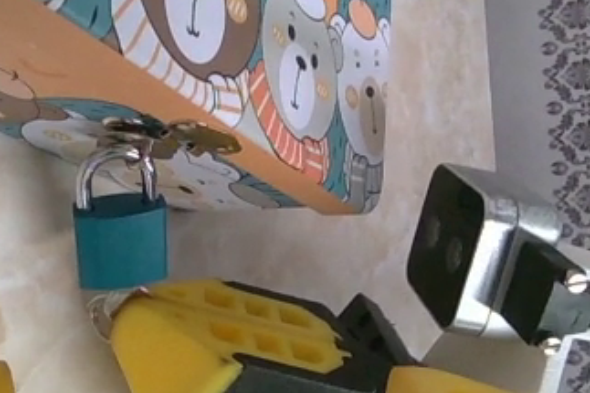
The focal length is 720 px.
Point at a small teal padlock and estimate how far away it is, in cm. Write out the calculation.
Location: (119, 225)
Endpoints: (114, 145), (126, 289)
Size in pixels = √((126 - 114)² + (289 - 145)²) = 144 px
Real size ≈ 3.8 cm
Distance = focal length × real size / size in pixels = 720 × 3.8 / 144 = 19.0 cm
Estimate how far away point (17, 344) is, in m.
0.200
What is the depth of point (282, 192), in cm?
20.6
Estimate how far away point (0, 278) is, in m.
0.197
